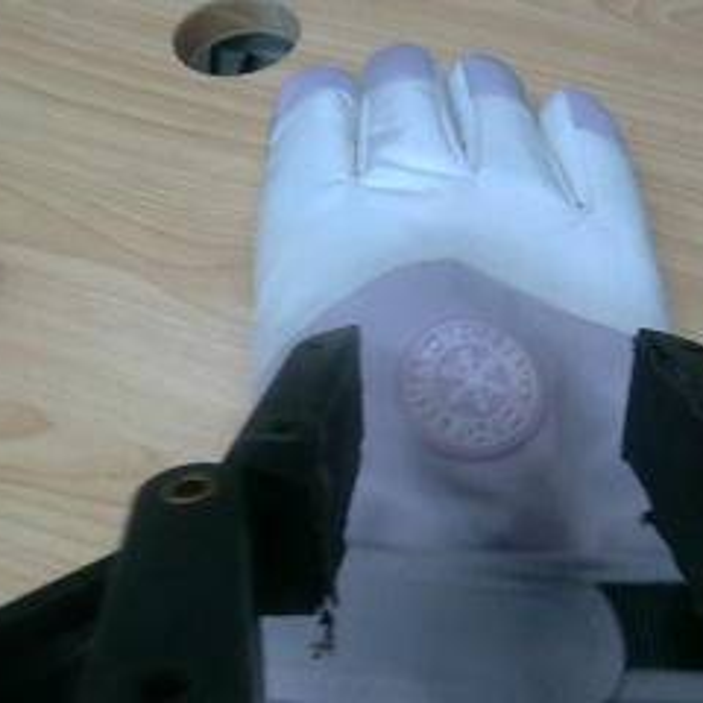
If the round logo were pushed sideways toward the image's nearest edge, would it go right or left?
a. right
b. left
a
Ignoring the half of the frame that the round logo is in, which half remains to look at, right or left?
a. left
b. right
a
